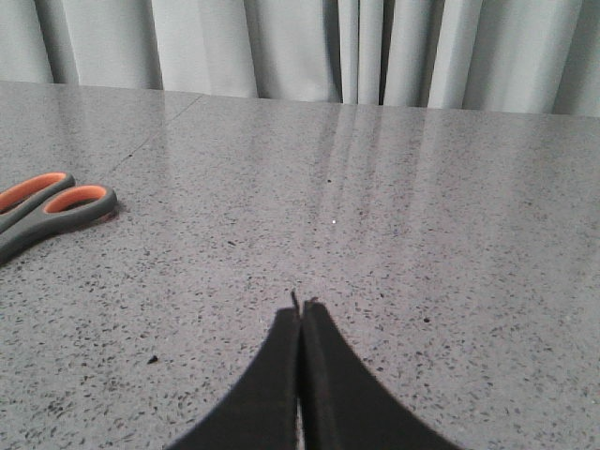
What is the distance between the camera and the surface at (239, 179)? 0.377 meters
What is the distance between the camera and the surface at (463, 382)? 0.197 meters
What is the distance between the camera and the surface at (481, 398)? 0.190 meters
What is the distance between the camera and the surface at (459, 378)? 0.199 meters
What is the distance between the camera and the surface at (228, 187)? 0.362 meters
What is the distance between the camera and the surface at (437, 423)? 0.179 meters
